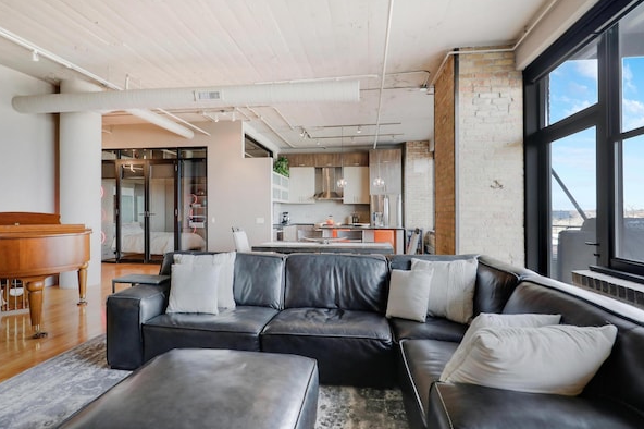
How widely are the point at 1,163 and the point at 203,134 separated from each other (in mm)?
3343

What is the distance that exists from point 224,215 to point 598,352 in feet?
21.6

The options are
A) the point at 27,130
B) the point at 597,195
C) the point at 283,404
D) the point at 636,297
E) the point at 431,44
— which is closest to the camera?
the point at 283,404

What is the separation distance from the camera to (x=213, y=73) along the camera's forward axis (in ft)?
14.8

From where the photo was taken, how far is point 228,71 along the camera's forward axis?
14.5 feet

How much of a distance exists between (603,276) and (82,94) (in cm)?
588

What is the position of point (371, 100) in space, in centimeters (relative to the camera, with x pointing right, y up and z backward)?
(85, 196, -566)

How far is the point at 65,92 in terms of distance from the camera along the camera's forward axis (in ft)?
15.5

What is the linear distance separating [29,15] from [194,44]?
150cm

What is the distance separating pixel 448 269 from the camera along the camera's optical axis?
2487 millimetres

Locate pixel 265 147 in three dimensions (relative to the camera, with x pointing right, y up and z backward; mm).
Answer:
(-1479, 1765, -8633)

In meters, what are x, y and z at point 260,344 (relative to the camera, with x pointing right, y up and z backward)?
(-0.42, -0.89, -2.28)

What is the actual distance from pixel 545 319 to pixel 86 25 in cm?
453

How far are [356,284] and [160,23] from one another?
3201 millimetres

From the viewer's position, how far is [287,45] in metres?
3.75

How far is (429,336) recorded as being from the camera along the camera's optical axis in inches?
82.5

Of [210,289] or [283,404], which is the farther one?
[210,289]

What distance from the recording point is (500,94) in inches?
150

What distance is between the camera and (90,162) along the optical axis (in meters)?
4.92

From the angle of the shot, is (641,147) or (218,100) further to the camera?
(218,100)

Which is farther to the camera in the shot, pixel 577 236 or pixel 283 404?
pixel 577 236

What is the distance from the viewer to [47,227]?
3.47 m

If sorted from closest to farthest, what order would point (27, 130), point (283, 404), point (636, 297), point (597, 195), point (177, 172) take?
point (283, 404) → point (636, 297) → point (597, 195) → point (27, 130) → point (177, 172)
